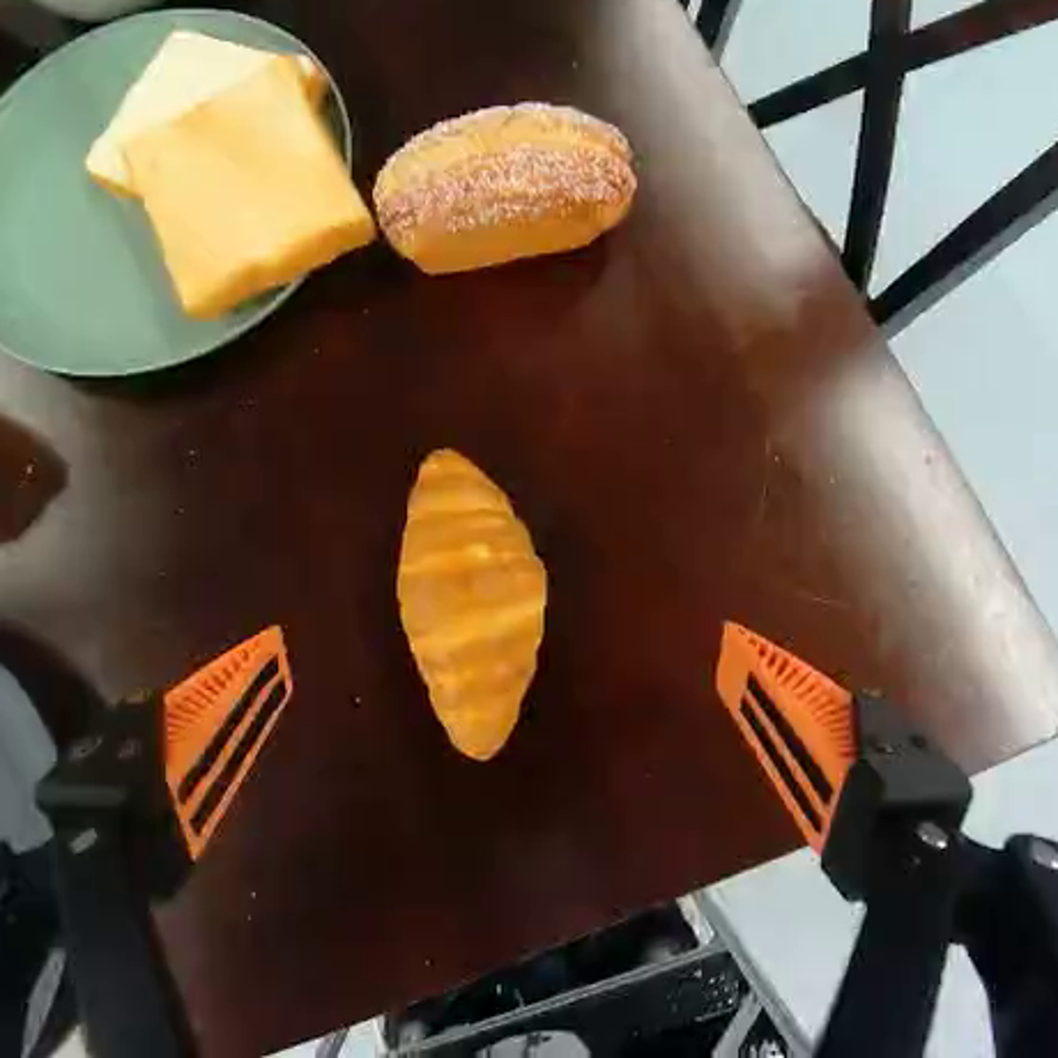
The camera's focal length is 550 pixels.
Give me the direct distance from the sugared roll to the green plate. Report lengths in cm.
28.6 centimeters
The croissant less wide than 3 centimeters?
Nope
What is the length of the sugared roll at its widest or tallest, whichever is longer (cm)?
13.3 centimeters
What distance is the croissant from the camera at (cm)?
23.3 centimeters
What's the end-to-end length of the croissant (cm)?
13.3 centimeters
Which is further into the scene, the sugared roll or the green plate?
The green plate
